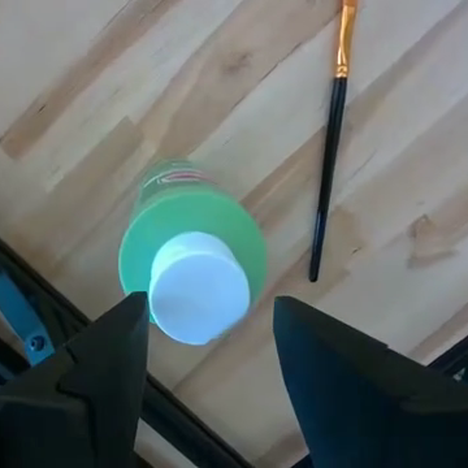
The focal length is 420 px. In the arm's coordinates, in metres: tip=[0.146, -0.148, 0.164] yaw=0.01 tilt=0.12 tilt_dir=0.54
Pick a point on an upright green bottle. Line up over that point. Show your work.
Upright green bottle: pixel (190, 254)
Spot straight below the gripper: (212, 311)
Gap right in the picture ≈ -0.006 m
Gap up in the picture ≈ 0.016 m
Picture right, in the arm's axes = (cos(yaw), sin(yaw)) = (cos(0.01), sin(0.01)) = (1.000, 0.010)
Picture up, in the arm's axes = (-sin(yaw), cos(yaw)) = (-0.010, 1.000)
Move = gap right × picture right + gap up × picture up = -0.006 × (1.000, 0.010) + 0.016 × (-0.010, 1.000) = (-0.006, 0.016) m
Target = tip + move = (0.146, -0.148) + (-0.006, 0.016) = (0.140, -0.132) m
Distance to move = √((-0.006)² + 0.016²) = 0.017 m
Lined up to begin with (within 0.02 m)? 0.017 < 0.02, so yes
